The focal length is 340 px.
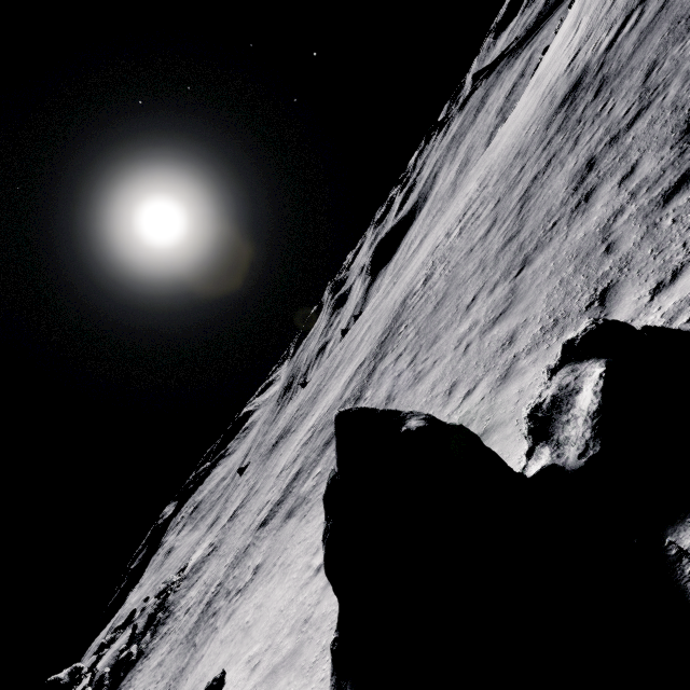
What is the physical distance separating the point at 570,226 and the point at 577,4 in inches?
1065

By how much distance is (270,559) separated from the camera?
13.8 meters

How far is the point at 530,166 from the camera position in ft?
45.8

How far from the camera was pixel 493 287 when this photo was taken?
35.3ft

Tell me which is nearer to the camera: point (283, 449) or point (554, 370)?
point (554, 370)

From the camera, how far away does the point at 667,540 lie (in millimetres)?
2496

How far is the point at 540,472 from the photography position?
3502mm

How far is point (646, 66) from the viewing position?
9.41m

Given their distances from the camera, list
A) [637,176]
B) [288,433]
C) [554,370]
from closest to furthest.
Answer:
[554,370]
[637,176]
[288,433]

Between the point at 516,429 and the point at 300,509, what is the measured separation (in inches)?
468

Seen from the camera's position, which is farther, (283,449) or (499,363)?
(283,449)

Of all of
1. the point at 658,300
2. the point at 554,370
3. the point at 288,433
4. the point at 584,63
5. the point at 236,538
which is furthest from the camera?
the point at 288,433

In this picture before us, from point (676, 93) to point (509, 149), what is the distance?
43.1ft

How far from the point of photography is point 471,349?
9484 mm

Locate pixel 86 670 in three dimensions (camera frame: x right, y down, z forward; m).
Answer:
(-25.70, 32.36, 34.34)

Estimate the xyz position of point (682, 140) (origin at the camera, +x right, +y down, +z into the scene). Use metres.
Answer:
(6.36, -3.84, 6.49)

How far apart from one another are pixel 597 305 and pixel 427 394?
531cm

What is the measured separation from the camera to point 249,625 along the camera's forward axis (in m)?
10.4

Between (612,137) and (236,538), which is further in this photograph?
(236,538)

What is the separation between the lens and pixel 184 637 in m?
20.7

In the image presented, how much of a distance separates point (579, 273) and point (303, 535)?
37.2 ft

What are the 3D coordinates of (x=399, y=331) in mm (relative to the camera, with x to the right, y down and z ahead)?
(3001, -743, 19016)

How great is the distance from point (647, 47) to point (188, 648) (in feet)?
101
